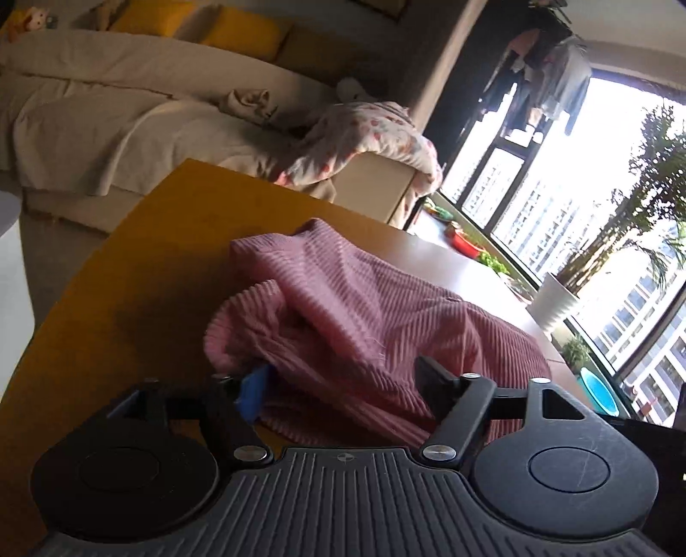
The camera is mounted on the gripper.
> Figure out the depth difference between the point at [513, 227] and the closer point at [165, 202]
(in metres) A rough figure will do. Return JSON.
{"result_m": 2.5}
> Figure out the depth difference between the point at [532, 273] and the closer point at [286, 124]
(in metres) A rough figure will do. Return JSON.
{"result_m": 1.3}
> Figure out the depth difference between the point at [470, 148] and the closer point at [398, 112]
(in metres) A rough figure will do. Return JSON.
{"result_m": 2.5}
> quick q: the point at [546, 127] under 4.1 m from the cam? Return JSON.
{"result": true}
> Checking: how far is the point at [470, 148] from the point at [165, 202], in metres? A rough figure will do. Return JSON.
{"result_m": 4.0}
